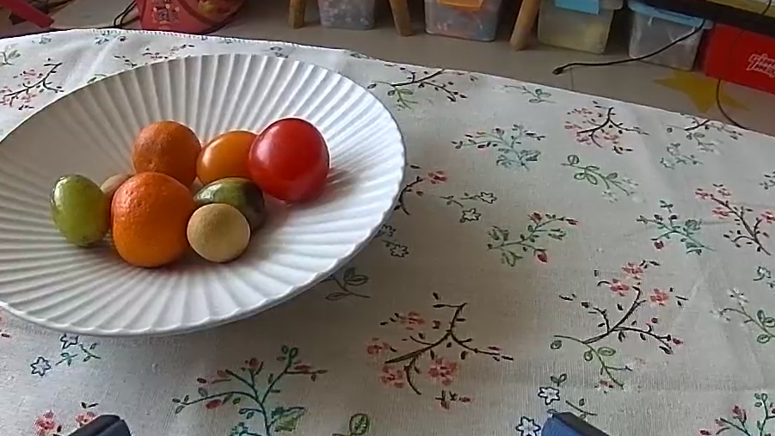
Input: Is the red tomato at (290, 162)'s width under 90 mm? (Y/N)
Output: Y
Input: Roughly how far is the white ridged plate at (61, 286) from the green fruit at (80, 209) in the actual scene? Roughly is fine.
Output: 42 mm
Input: If I'm looking through this camera, how far away is the white ridged plate? Roughly is fine.
Output: 245 mm
